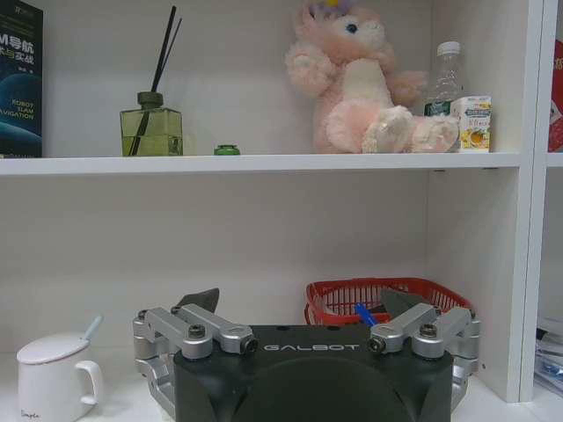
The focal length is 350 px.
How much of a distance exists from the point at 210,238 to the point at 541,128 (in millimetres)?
539

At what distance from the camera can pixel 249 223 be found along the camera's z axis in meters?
0.66

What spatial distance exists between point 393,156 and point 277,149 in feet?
0.90

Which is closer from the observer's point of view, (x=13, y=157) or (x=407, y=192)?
(x=13, y=157)

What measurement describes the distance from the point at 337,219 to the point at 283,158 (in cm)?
28.7

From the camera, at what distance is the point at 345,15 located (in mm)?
545

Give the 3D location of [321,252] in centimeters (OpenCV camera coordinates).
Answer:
(7.6, 7.1, 67.8)

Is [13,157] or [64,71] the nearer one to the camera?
[13,157]

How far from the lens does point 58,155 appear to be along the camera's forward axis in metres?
0.62

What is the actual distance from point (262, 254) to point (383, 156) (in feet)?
1.07

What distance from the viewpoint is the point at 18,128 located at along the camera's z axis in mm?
560

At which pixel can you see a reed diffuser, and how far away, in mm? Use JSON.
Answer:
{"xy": [150, 130], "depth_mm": 568}

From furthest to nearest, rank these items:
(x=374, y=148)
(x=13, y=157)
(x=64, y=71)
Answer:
(x=64, y=71) → (x=13, y=157) → (x=374, y=148)

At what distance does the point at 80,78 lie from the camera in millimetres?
608

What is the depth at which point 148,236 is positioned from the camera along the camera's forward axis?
649 millimetres

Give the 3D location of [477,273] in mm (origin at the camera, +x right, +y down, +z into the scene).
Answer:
(304, 90, 537)

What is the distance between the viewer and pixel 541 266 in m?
0.72

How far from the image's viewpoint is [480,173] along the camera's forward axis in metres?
0.52
